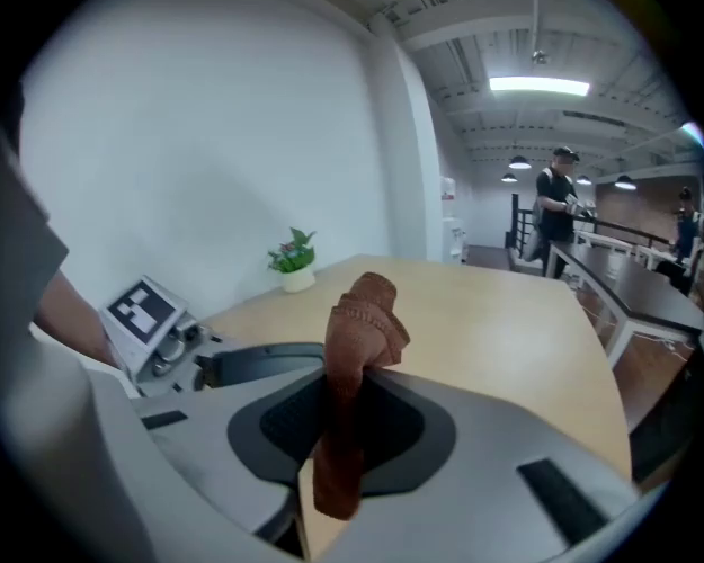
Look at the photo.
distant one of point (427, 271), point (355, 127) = point (355, 127)
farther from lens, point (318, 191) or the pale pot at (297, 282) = point (318, 191)
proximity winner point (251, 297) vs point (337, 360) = point (337, 360)
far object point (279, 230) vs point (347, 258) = point (347, 258)
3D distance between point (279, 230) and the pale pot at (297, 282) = 9.8 in
